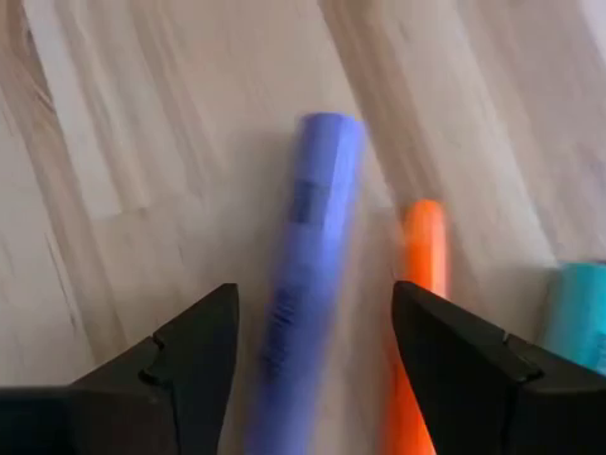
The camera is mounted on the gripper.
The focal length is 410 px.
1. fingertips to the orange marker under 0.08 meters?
Yes.
